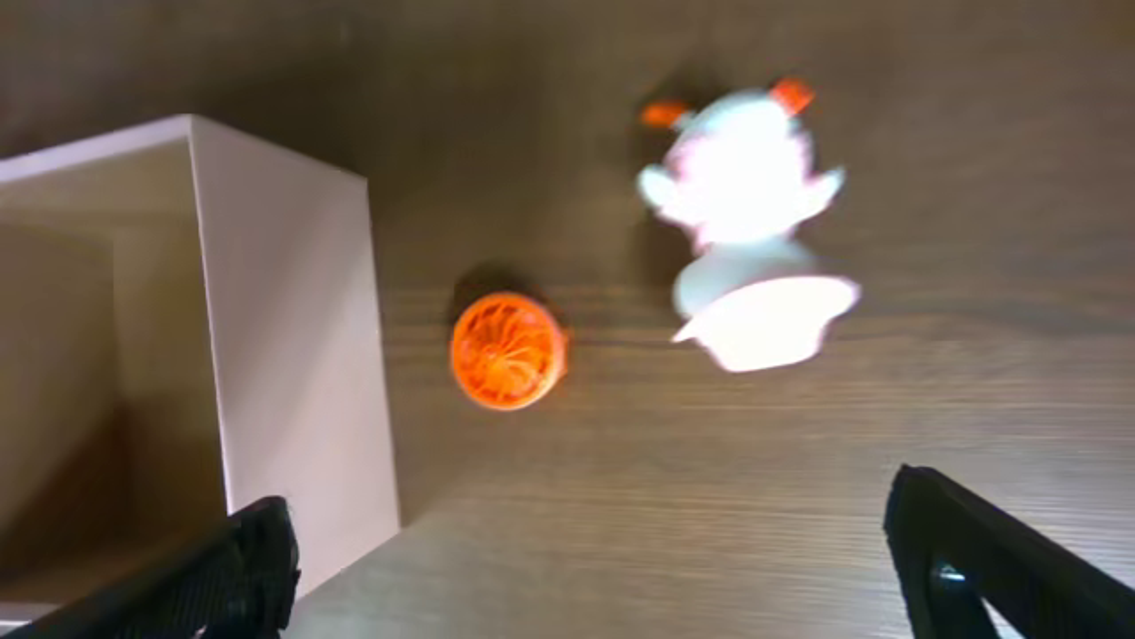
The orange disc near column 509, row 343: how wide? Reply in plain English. The orange disc near column 509, row 343 is roughly 5.2 centimetres across.
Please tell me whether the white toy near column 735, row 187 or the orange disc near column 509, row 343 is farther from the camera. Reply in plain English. Of the white toy near column 735, row 187 and the orange disc near column 509, row 343, the camera is farther from the orange disc.
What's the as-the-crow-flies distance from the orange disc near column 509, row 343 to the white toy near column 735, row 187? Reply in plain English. The vector from the orange disc near column 509, row 343 to the white toy near column 735, row 187 has a length of 11.4 centimetres.
